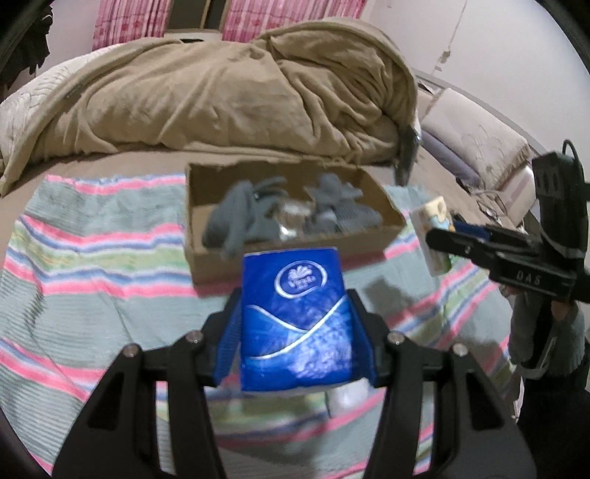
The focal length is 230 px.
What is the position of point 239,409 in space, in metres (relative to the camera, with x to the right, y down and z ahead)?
(-0.049, 0.155, 0.158)

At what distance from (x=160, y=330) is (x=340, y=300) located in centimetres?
16.7

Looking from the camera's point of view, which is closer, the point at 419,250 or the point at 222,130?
the point at 419,250

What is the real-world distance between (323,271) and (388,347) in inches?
2.04

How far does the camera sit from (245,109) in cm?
39.8

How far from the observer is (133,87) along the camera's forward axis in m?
0.286

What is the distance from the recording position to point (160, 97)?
0.317 metres

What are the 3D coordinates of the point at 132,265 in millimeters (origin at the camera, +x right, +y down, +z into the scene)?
(-183, 31, 207)

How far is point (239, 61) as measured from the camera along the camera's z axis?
477mm

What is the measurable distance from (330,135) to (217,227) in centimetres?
39.8

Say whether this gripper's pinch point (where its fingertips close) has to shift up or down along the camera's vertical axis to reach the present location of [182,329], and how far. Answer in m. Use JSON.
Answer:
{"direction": "down", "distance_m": 0.048}

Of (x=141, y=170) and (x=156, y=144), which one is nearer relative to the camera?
(x=141, y=170)

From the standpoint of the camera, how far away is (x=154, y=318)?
0.568 ft

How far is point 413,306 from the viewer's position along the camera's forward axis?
27.1cm

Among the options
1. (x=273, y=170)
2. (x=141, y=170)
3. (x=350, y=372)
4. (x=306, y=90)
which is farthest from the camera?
(x=306, y=90)

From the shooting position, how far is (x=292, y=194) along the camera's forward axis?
0.311m

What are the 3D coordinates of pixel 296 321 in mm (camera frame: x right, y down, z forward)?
(1, 37, 98)

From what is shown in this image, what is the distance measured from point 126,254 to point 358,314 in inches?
10.03

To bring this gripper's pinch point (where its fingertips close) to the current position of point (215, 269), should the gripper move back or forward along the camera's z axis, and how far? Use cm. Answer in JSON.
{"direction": "forward", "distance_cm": 6.6}

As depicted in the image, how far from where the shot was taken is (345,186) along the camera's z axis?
328mm

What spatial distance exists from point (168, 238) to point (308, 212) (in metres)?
0.172

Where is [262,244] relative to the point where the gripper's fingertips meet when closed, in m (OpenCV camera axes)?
(-0.025, -0.030, 0.056)

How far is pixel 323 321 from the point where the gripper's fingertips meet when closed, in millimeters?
36

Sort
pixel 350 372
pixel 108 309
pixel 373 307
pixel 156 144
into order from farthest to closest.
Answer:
pixel 156 144, pixel 373 307, pixel 108 309, pixel 350 372

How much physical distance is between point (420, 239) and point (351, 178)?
0.179 meters

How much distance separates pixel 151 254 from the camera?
0.224 meters

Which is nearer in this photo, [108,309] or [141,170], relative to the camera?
[108,309]
